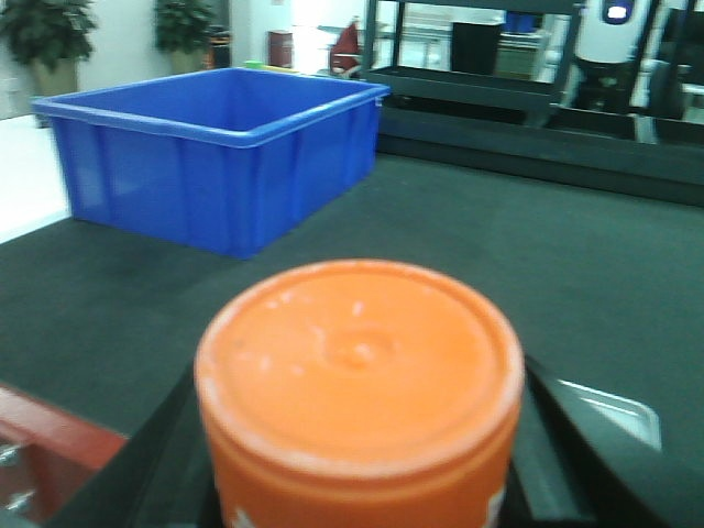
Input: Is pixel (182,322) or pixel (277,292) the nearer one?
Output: Pixel (277,292)
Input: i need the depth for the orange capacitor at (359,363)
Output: About 80 millimetres
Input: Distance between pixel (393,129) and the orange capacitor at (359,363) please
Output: About 1145 millimetres
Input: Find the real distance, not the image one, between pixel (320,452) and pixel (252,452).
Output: About 8 millimetres
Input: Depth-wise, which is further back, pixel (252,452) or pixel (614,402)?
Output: Pixel (614,402)
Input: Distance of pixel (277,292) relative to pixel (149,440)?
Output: About 32 millimetres
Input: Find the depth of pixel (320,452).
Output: About 67 millimetres
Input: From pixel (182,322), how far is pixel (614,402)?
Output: About 438 millimetres
